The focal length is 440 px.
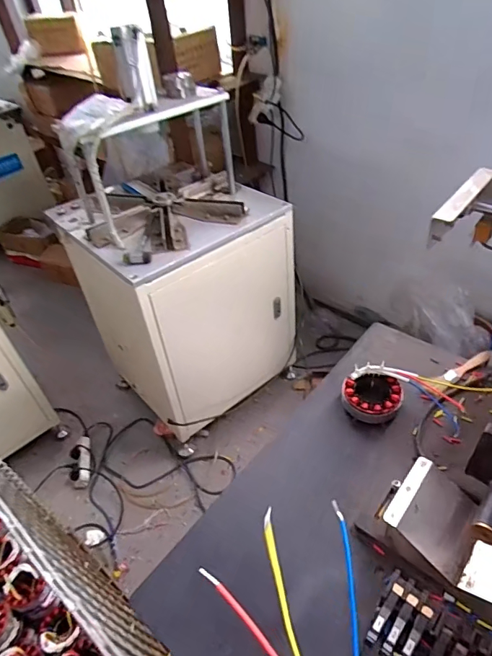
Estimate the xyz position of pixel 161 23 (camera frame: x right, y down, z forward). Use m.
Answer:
(-0.260, -0.936, 1.362)

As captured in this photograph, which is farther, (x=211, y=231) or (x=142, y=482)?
(x=142, y=482)

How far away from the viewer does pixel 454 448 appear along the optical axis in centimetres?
62.9

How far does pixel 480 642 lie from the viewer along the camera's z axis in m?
0.435

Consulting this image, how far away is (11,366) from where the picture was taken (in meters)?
1.387

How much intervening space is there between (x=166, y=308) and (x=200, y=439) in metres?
0.611

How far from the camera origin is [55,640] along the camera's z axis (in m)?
0.886

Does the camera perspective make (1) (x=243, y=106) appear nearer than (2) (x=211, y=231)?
No

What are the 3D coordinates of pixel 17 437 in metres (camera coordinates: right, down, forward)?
(-0.787, 0.377, 1.530)

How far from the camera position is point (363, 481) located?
1.959 ft

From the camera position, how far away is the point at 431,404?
2.182 feet

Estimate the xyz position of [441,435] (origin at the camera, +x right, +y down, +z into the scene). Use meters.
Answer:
(0.282, 0.156, 0.641)

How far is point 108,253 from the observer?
1.206 meters

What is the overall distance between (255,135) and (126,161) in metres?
0.529

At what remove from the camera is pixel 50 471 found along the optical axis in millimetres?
1605

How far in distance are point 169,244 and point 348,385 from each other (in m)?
0.664

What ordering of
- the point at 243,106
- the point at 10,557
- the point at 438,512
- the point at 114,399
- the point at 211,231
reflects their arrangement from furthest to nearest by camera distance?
1. the point at 114,399
2. the point at 243,106
3. the point at 211,231
4. the point at 10,557
5. the point at 438,512

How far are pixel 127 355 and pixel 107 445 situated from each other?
0.380 meters

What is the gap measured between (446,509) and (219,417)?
1.126 m

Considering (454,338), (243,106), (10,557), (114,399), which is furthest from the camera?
(114,399)

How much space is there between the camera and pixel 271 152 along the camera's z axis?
5.800 feet

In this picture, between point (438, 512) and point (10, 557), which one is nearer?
point (438, 512)

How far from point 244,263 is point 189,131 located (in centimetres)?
63.9
